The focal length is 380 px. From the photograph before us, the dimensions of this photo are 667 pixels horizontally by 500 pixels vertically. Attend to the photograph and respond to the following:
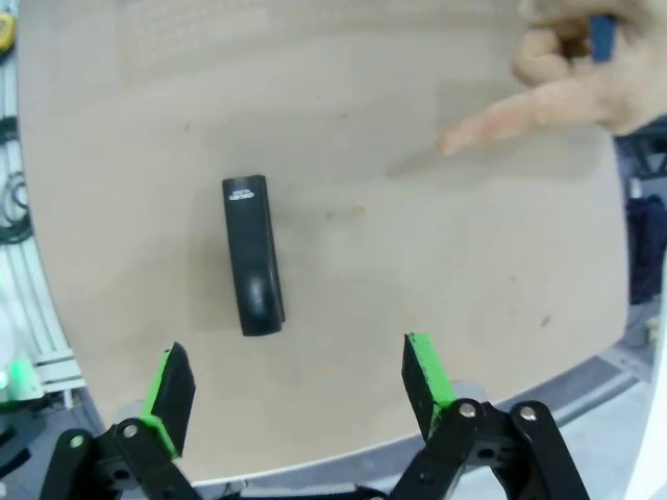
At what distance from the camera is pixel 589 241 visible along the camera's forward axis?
0.338m

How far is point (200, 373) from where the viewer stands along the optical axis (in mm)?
300

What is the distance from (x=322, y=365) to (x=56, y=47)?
38.6 centimetres

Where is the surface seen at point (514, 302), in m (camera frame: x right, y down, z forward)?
(0.173, 0.043, 0.333)

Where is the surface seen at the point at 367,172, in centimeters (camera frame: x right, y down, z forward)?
(2.7, -6.9, 29.7)

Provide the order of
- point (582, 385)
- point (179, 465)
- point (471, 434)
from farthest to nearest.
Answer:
point (582, 385) → point (179, 465) → point (471, 434)

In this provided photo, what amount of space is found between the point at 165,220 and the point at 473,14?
336 millimetres

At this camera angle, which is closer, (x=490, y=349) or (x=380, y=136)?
(x=380, y=136)

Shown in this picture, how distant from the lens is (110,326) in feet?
0.932

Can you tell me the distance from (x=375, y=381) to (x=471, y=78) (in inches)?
11.27

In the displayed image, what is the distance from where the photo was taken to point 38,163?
25.5 cm

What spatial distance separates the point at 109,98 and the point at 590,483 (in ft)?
5.855

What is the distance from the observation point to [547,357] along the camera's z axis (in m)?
0.349

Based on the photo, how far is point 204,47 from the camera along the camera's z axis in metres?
0.264

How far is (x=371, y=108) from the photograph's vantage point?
0.952 ft

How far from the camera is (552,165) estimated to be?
1.048 ft

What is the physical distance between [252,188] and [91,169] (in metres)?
0.151

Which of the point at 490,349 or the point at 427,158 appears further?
the point at 490,349

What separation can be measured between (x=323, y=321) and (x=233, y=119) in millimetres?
179

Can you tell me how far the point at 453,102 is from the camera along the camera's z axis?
29.9cm

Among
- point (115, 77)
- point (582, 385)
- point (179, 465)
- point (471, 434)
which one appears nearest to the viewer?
point (471, 434)

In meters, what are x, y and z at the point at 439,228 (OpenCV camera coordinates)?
(0.089, -0.025, 0.312)

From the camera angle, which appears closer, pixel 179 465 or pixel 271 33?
pixel 271 33
